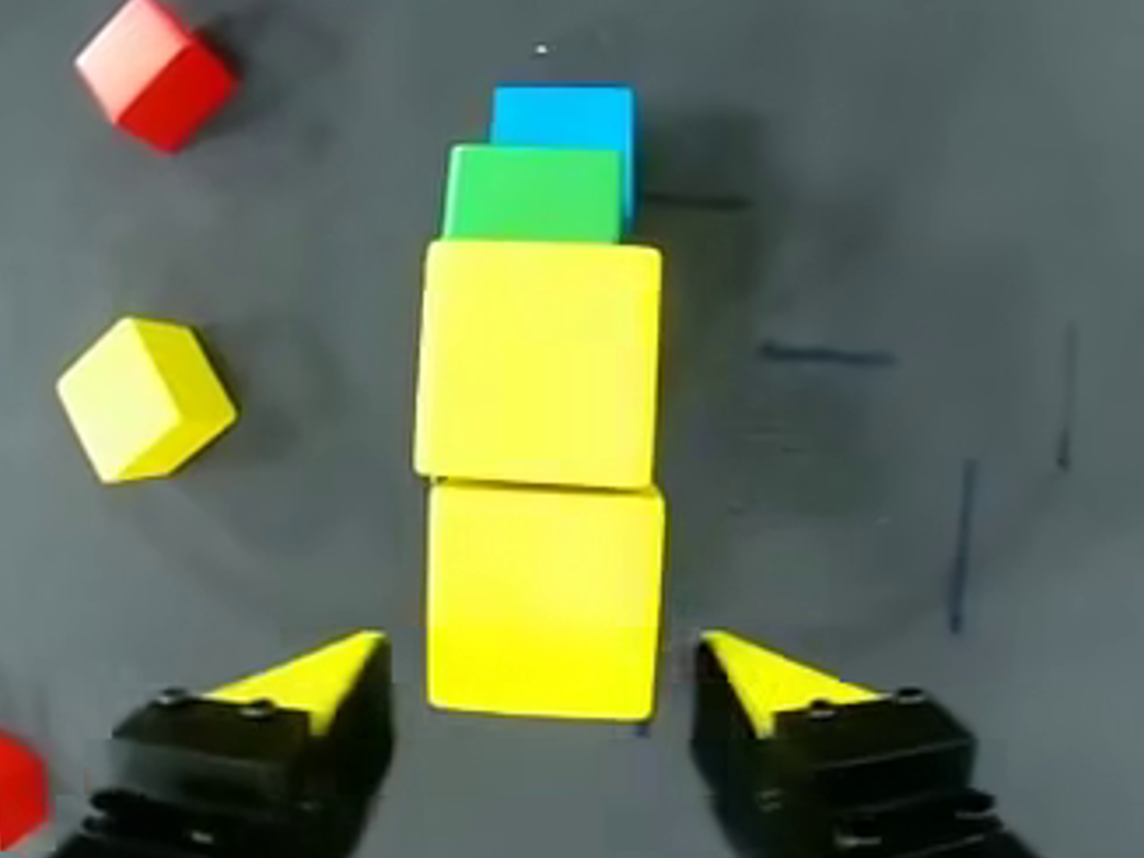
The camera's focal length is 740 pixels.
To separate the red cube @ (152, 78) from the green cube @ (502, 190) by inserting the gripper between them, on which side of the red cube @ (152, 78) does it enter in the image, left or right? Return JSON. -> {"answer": "right"}
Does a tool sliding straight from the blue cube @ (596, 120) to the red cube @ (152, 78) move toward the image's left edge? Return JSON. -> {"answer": "yes"}
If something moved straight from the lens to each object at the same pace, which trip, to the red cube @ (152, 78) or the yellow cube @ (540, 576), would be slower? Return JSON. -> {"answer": "the red cube"}
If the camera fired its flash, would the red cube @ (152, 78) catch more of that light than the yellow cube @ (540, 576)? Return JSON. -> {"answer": "no"}
